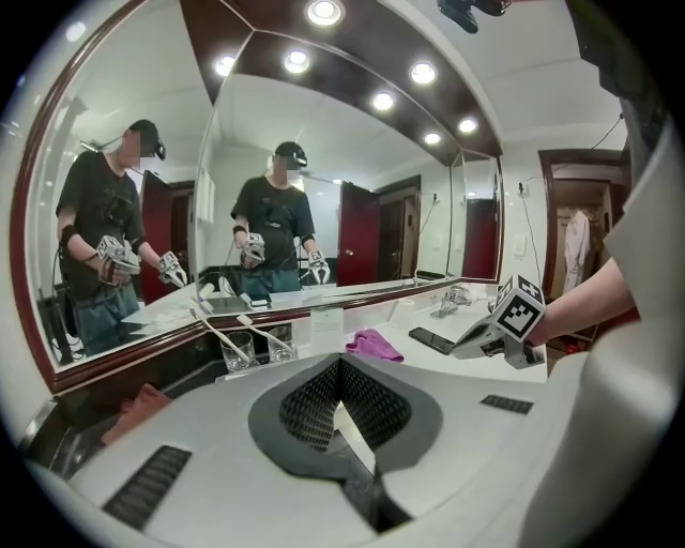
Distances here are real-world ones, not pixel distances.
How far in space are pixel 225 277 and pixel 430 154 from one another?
206.8 cm

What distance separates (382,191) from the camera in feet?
6.778

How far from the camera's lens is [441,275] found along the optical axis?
1454 mm

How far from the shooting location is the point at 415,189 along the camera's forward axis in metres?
1.620

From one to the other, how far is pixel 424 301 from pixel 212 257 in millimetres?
1861

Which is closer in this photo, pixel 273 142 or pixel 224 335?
pixel 224 335

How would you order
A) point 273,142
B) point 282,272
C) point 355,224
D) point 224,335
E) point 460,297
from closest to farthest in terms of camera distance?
point 224,335
point 460,297
point 282,272
point 273,142
point 355,224

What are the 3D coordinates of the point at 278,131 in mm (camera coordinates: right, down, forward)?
(-534, -1284, 1153)

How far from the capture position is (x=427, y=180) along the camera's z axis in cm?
146.0

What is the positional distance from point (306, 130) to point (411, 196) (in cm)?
131.9

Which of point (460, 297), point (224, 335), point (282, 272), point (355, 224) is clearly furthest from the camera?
point (355, 224)

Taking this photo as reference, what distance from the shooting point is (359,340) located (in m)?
0.466

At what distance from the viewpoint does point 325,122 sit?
3.521 ft

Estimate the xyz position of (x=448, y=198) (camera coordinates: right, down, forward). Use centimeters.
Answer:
(107.8, -70.1, 129.7)

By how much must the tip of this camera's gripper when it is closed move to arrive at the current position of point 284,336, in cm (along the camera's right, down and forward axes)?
(-15.5, 12.9, 30.7)

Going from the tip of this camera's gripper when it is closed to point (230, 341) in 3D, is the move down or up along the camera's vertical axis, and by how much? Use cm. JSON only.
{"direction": "down", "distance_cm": 11.8}

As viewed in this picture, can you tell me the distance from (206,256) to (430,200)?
7.521 feet

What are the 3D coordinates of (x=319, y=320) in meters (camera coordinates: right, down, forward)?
(-0.049, 0.138, 0.434)

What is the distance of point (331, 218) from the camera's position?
2394 millimetres

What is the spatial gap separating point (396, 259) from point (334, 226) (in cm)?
107.3

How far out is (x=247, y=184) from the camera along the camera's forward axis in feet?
2.679

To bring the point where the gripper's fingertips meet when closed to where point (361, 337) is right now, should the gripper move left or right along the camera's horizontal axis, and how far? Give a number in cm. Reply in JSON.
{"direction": "right", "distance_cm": 6.6}

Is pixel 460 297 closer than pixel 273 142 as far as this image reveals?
Yes

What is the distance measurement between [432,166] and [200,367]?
2184 millimetres

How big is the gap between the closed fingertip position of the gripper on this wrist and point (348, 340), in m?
0.445

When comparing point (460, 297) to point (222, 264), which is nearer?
point (460, 297)

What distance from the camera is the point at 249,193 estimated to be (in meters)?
0.816
